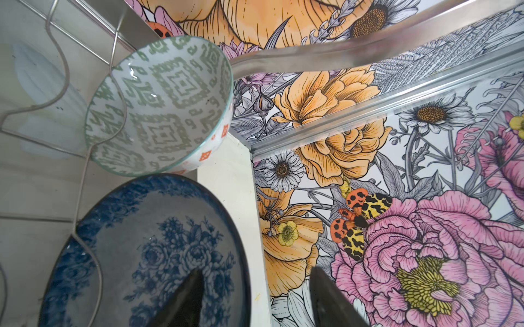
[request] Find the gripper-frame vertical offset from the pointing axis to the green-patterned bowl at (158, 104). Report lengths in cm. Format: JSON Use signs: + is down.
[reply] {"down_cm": -6.3}
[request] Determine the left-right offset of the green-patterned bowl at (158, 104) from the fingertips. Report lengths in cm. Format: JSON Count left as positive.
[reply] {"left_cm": 9.3}
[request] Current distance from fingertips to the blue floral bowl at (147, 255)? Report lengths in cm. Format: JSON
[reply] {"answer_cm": 9.1}
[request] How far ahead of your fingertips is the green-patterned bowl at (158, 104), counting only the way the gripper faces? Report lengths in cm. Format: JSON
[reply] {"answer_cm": 12.7}
